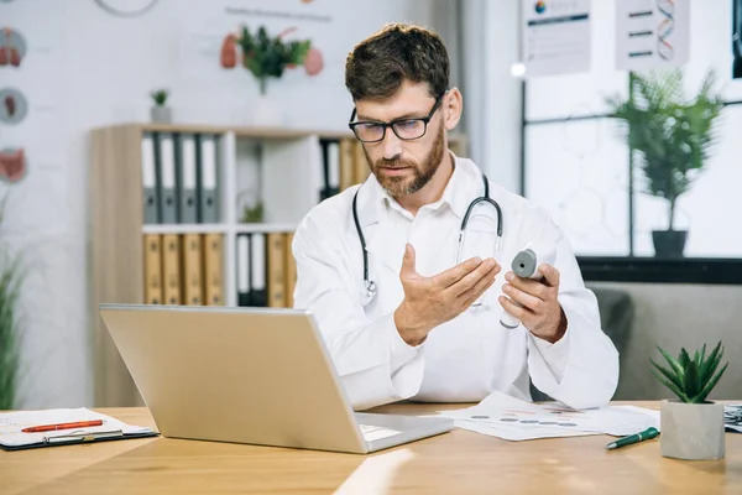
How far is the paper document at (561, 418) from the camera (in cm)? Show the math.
Opposite edges: (441, 411), (640, 431)
Real size parallel to the image plane ≈ 33.4 cm
Size in pixels = √((640 − 441)² + (431 − 411)²) = 200 px
Focal length ≈ 1030 px
Distance = focal length × real size ÷ size in pixels = 1030 × 33.4 ÷ 200 = 172.0 cm
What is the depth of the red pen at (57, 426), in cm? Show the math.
Opposite edges: (21, 430), (103, 421)
Real size parallel to the image plane ≈ 13.3 cm
Size in pixels = √((103 − 21)² + (430 − 421)²) = 82 px
Distance = focal length × real size ÷ size in pixels = 1030 × 13.3 ÷ 82 = 167.1 cm
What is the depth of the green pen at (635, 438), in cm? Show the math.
Opposite edges: (606, 449), (658, 430)
Real size parallel to the image plane ≈ 8.3 cm
Size in pixels = √((658 − 606)² + (449 − 430)²) = 55 px
Distance = focal length × real size ÷ size in pixels = 1030 × 8.3 ÷ 55 = 155.4 cm
